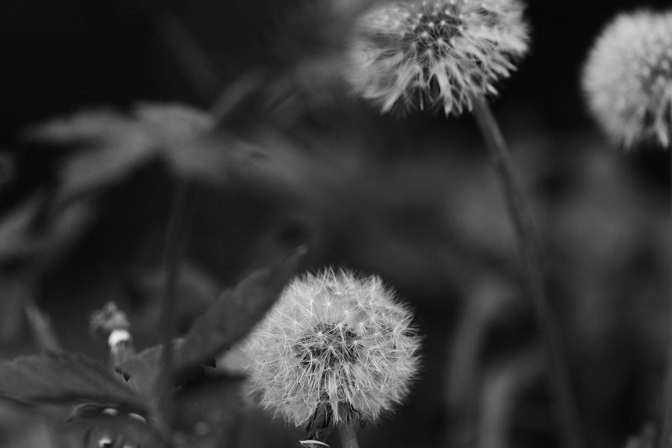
<question>Say the depth of the seed head center at (328, 346). In centimetres, please.</question>
<answer>23.9 centimeters</answer>
<question>Tell me: the spot at pixel (289, 272) or the serrated leaf at (133, 145), which is nearer the camera?</question>
<answer>The spot at pixel (289, 272)</answer>
<question>What's the depth of the background plant stem at (171, 296) in this frame, in centimetres?</question>
<answer>28.4 centimeters</answer>
<question>How far is the spot at pixel (289, 272) to the serrated leaf at (133, 145), in centimetres?</question>
<answer>10.6 centimeters</answer>
